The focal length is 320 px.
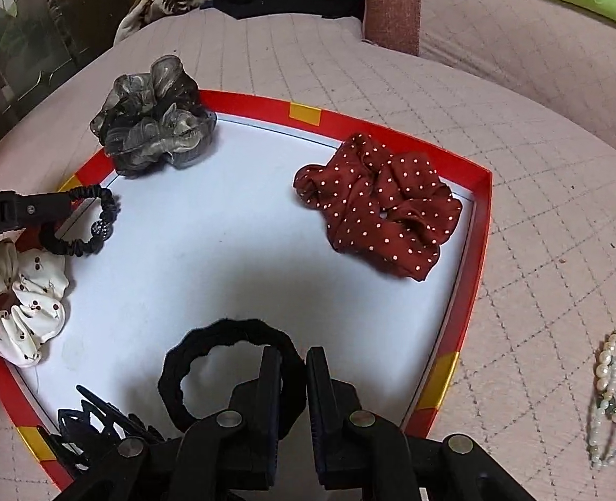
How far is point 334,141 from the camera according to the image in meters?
0.22

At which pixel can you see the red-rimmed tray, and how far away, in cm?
(482,236), 14.9 cm

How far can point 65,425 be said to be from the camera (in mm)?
71

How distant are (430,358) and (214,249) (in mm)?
126

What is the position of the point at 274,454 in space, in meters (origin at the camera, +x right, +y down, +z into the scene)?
(-0.007, 0.048, 0.064)

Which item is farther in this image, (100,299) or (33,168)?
(33,168)

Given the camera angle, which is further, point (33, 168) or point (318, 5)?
point (318, 5)

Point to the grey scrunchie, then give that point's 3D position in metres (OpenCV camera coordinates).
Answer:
[154, 121], at (-0.102, -0.090, 0.187)

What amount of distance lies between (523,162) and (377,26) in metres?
0.32

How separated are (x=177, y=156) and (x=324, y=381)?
0.18 metres

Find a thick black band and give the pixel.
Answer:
[183, 367]

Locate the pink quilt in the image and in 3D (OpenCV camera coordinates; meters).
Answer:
(554,226), at (0.183, -0.021, 0.184)

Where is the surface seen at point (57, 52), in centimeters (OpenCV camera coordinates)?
(-74.9, -63.4, 61.0)

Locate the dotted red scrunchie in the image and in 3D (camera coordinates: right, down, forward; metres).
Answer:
[378,210], at (0.035, -0.020, 0.155)

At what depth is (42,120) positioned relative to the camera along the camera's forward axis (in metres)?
0.36

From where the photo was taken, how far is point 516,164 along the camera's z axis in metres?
0.22

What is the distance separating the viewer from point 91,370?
0.436ft

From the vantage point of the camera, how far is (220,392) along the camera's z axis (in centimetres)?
12.9

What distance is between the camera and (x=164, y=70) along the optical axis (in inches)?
7.94

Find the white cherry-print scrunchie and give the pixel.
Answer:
(11, 299)

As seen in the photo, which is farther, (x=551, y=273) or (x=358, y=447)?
(x=551, y=273)

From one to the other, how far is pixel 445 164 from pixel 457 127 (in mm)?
92

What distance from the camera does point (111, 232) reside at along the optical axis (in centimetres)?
18.5
